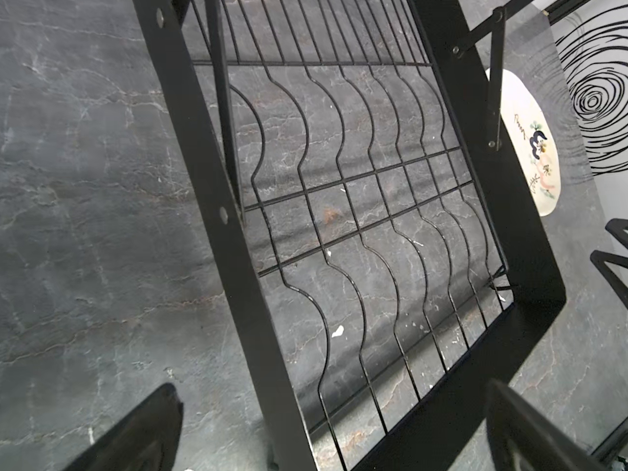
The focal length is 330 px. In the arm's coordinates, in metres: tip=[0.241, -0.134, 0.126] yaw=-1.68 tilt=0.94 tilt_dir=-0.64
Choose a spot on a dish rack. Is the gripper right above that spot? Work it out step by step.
Dish rack: at (388, 271)
Spot straight below the gripper: (211, 362)
Error right in the picture ≈ 0.138 m
Error up in the picture ≈ 0.056 m
Picture right, in the arm's axes = (cos(yaw), sin(yaw)) = (cos(-1.68), sin(-1.68)) = (-0.109, -0.994)
Picture up, in the arm's axes = (-sin(yaw), cos(yaw)) = (0.994, -0.109)
Move = error right × picture right + error up × picture up = 0.138 × (-0.109, -0.994) + 0.056 × (0.994, -0.109) = (0.041, -0.143) m
Target = tip + move = (0.241, -0.134) + (0.041, -0.143) = (0.282, -0.277) m
Distance to move = √(0.041² + (-0.143)²) = 0.149 m
Lined up (within 0.02 m)? 0.149 ≥ 0.02, so no
